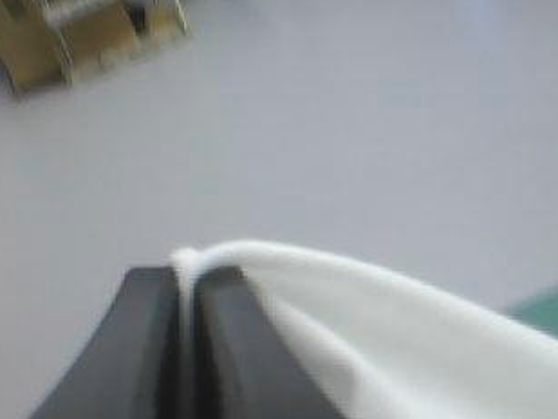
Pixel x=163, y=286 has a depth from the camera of 11 cm.
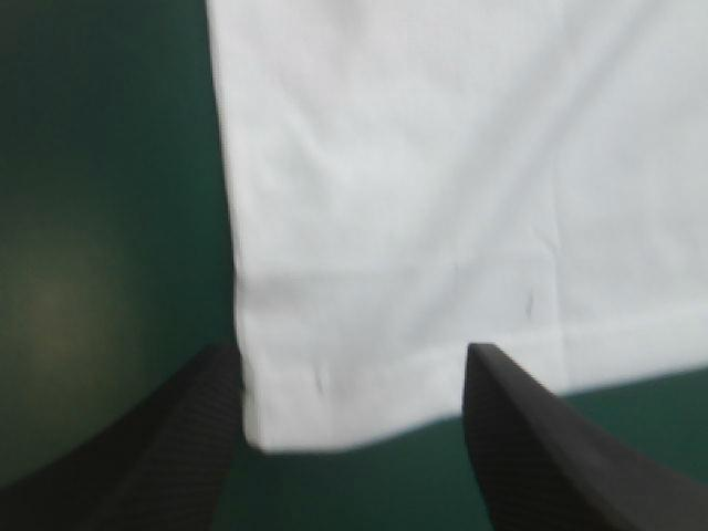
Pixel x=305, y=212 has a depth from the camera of 20 cm.
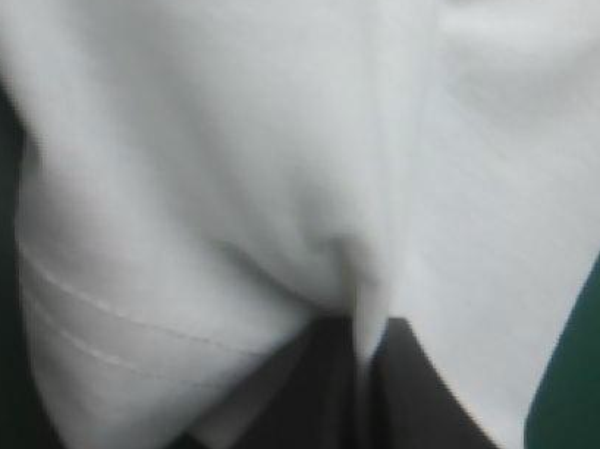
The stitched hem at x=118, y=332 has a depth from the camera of 11 cm.
